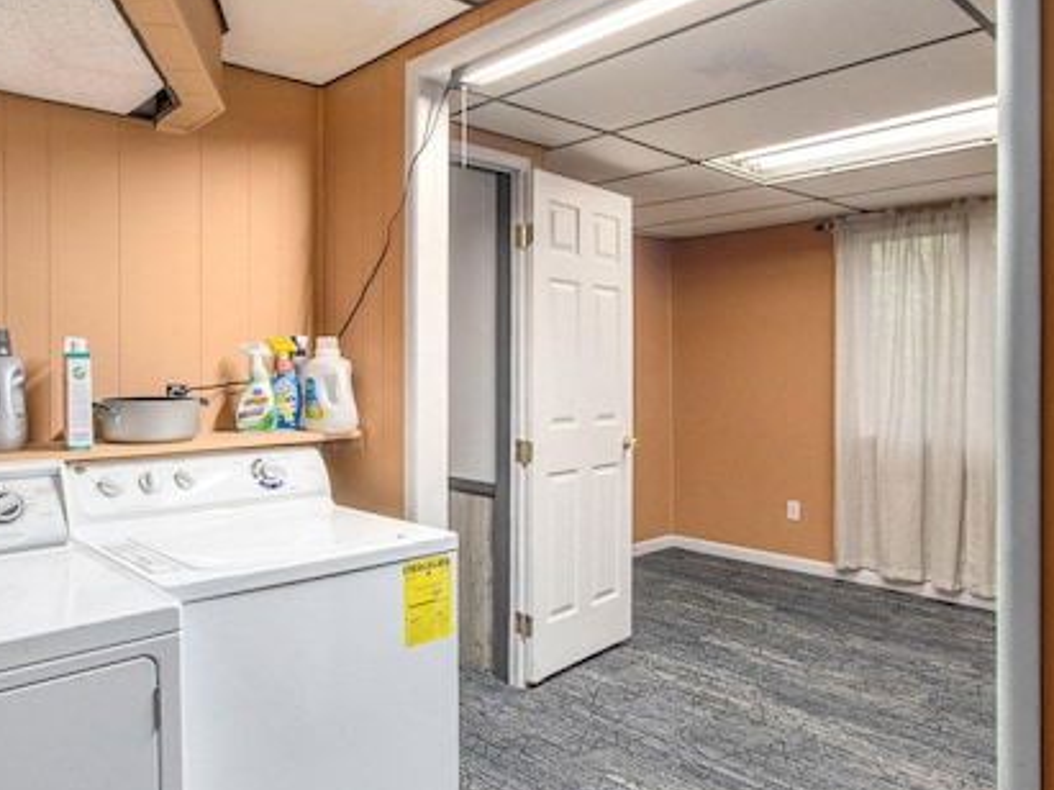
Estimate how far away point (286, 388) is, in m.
2.258
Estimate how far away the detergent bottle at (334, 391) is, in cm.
225.0
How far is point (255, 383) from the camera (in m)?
2.195
